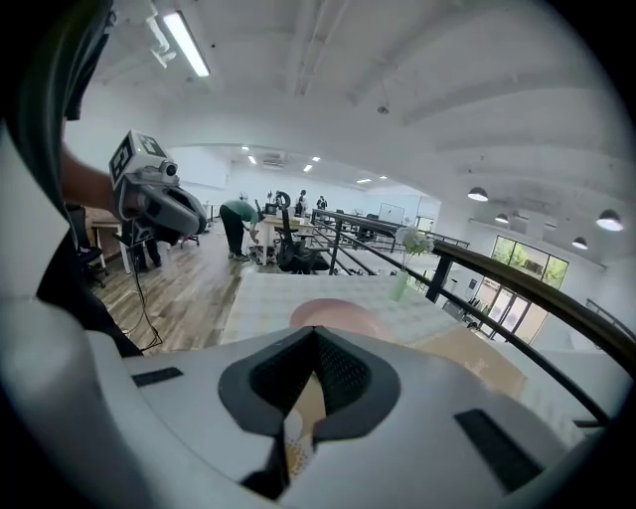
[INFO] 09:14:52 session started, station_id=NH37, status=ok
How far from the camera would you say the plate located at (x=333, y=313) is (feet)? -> Somewhere near 1.4 feet.
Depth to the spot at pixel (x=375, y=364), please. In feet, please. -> The depth is 0.2 feet.
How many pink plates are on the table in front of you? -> One
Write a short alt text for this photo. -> Gripper view of a table in an open office
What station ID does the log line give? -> NH37
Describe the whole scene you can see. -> Your gripper is in front of a table with a pale checked cloth, next to a dark metal railing. Beyond it is a bright white open office with a wood-look floor, desks, chairs and a few people, one of them bending over. On the left, someone's hand holds a grey and white device with a black and white marker on it.
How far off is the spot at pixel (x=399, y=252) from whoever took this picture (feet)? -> I'd estimate 13.4 feet.
